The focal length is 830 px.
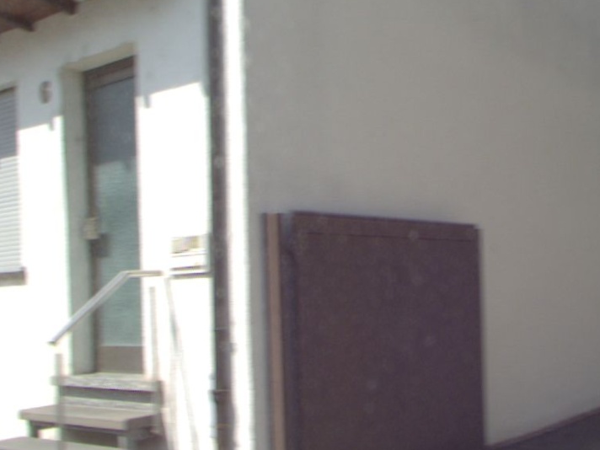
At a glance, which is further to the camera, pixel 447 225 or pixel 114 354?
pixel 447 225

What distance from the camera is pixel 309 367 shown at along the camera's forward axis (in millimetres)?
5067

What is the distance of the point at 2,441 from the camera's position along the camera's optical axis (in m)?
6.57

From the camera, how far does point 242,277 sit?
4.93 metres

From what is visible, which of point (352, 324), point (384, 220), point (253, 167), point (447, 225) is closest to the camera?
point (253, 167)

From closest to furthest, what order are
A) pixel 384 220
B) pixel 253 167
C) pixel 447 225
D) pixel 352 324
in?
pixel 253 167
pixel 352 324
pixel 384 220
pixel 447 225

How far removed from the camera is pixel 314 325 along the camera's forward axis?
5136 mm

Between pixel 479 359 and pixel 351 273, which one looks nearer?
pixel 351 273

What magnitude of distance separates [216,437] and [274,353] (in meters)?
0.58

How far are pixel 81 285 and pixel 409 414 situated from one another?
253 centimetres

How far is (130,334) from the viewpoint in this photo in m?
5.98

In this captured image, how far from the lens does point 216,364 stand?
4.86 m

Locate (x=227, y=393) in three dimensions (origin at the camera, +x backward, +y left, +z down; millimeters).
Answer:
(-4840, 427, 961)

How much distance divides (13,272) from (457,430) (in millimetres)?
3567

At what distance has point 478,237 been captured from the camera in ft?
21.6

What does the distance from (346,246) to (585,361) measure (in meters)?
4.60

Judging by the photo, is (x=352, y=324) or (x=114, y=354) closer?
(x=352, y=324)

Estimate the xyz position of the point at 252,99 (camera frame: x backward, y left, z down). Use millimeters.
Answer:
(-5028, 273, -707)

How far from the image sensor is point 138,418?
16.9 feet

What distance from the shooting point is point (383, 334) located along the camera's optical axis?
5.64m

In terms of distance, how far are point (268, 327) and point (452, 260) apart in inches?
75.4

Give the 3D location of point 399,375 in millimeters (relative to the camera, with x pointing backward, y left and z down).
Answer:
(-5726, -702, 1020)

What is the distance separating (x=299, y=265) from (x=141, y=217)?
137 centimetres
